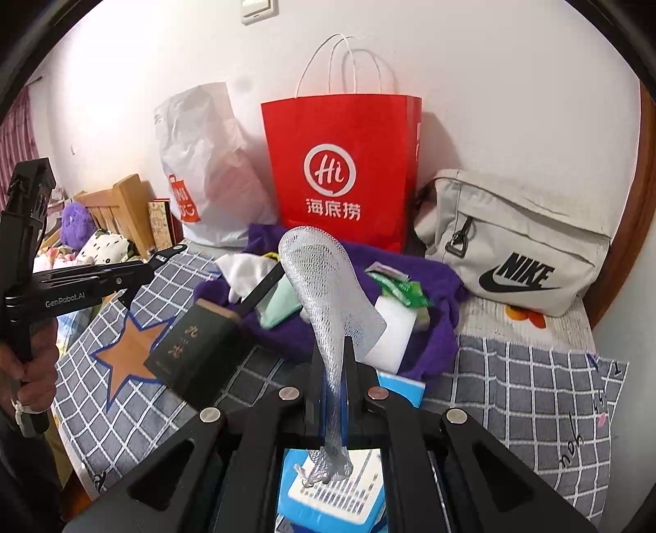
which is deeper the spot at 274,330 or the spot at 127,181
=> spot at 127,181
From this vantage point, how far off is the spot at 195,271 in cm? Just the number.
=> 43.5
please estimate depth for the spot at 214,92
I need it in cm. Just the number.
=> 28.9
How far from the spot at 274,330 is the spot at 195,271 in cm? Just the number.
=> 23.2
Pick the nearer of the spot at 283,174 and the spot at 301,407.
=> spot at 301,407
